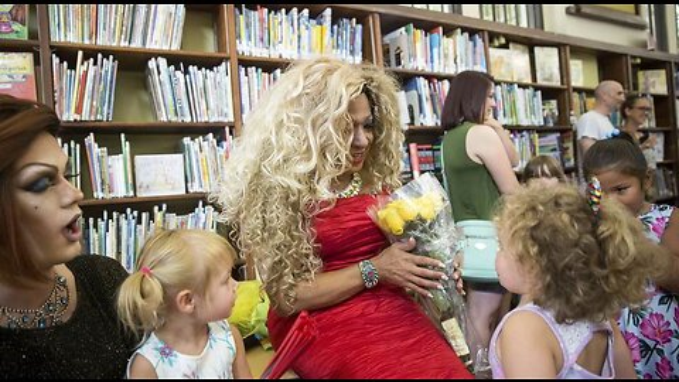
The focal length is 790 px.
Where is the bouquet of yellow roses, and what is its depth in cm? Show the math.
Location: (432, 242)
Endpoints: (408, 183), (466, 360)
Span in pixels = sqrt((466 - 408)^2 + (360 - 183)^2) = 186 px
Actual span: about 54.0 cm
Depth = focal length * actual span / span in pixels = 790 * 54.0 / 186 = 229.4 cm
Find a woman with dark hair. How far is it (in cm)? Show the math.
Location: (476, 181)
Endpoints: (470, 71), (484, 345)
Span in pixels = sqrt((484 - 470)^2 + (345 - 71)^2) = 274 px
Actual span: about 119.1 cm
Depth = focal length * actual span / span in pixels = 790 * 119.1 / 274 = 343.4 cm
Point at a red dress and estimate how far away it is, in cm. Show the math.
Location: (367, 314)
Endpoints: (318, 215), (398, 378)
Span in pixels = sqrt((398 - 318)^2 + (378 - 215)^2) = 182 px
Actual span: about 51.7 cm
Depth = focal length * actual span / span in pixels = 790 * 51.7 / 182 = 224.4 cm
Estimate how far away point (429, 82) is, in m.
4.647
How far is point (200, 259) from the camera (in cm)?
204.8
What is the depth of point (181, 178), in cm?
362.1
